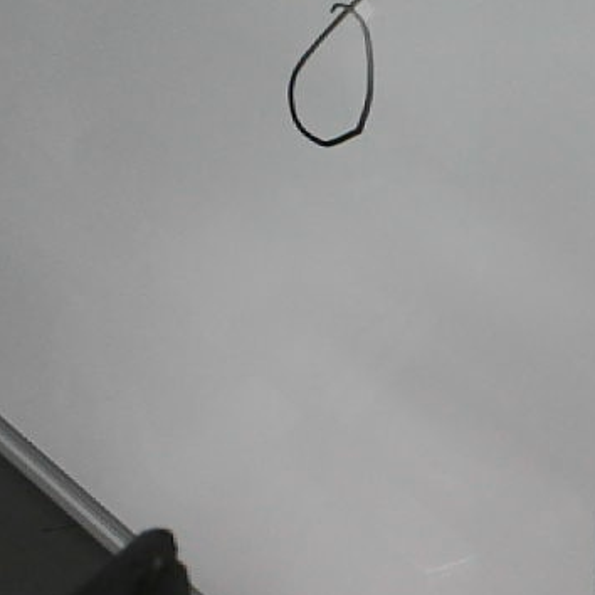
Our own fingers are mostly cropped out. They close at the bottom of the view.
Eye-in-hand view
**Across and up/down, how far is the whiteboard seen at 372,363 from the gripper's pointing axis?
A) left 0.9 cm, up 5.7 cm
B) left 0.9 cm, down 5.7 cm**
B

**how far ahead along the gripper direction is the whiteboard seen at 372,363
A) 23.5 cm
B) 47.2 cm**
A

